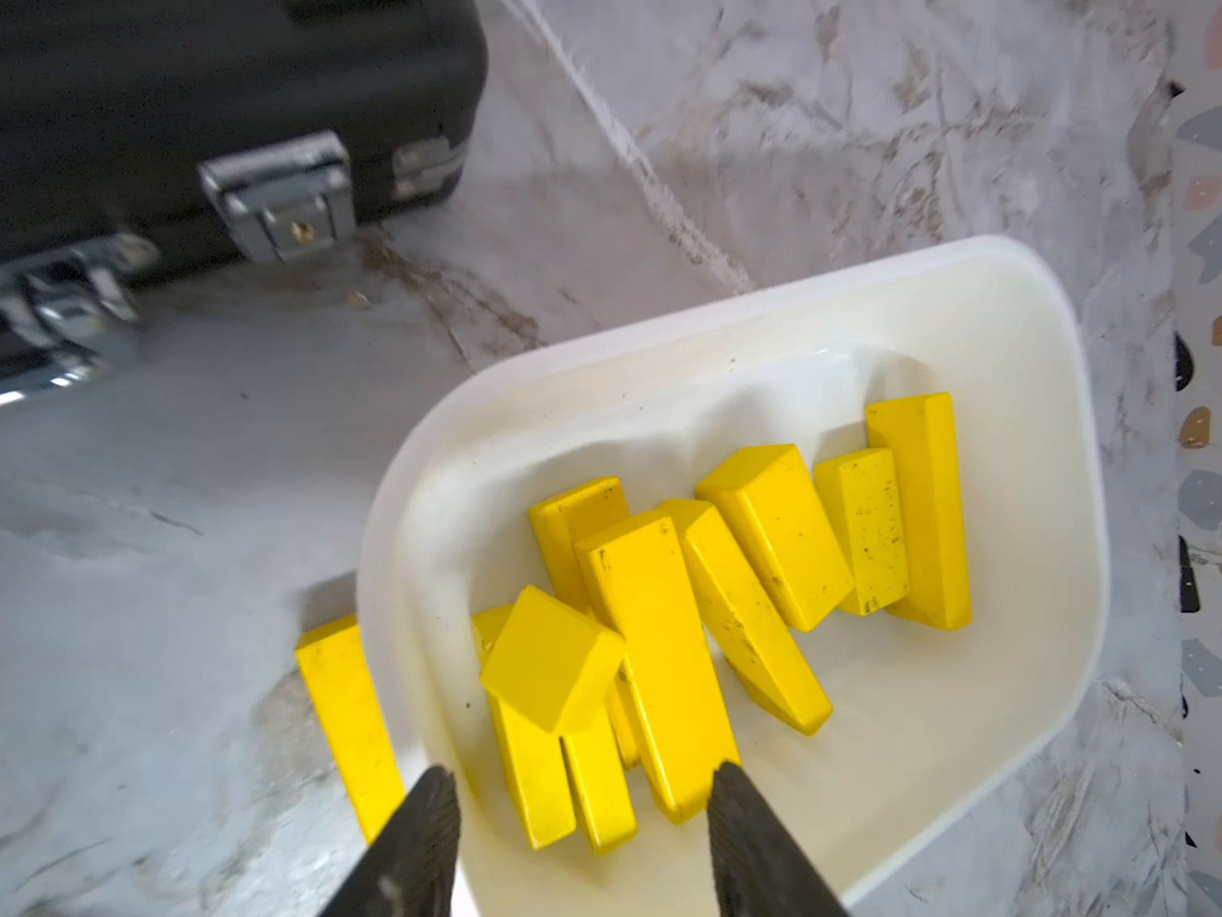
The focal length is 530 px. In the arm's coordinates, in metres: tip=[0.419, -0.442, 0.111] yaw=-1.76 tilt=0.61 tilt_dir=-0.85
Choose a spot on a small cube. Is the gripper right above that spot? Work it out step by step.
Small cube: at (551, 652)
Spot straight below the gripper: (519, 701)
Error right in the image ≈ 0.008 m
Error up in the image ≈ 0.012 m
Image right, in the arm's axes = (cos(yaw), sin(yaw)) = (cos(-1.76), sin(-1.76)) = (-0.188, -0.982)
Image up, in the arm's axes = (-sin(yaw), cos(yaw)) = (0.982, -0.188)
Move = error right * image right + error up * image up = 0.008 * (-0.188, -0.982) + 0.012 * (0.982, -0.188) = (0.010, -0.010) m
Goal = tip + move = (0.419, -0.442) + (0.010, -0.010) = (0.429, -0.452) m
Distance to move = sqrt(0.010^2 + (-0.010)^2) = 0.014 m
Lined up (within 0.02 m)? 0.014 < 0.02, so yes
